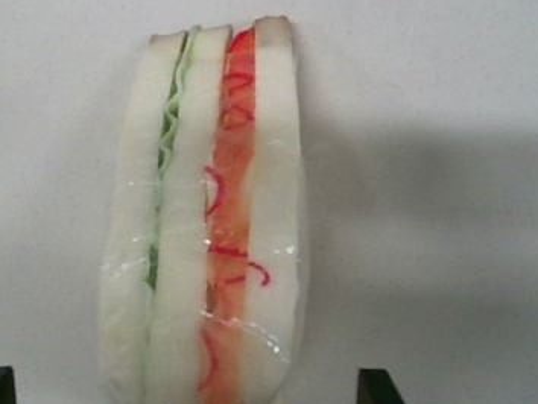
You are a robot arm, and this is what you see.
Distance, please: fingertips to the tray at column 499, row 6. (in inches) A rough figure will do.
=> 6
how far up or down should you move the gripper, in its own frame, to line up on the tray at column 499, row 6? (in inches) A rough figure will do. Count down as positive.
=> -4
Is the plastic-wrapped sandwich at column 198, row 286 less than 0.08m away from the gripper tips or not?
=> Yes.
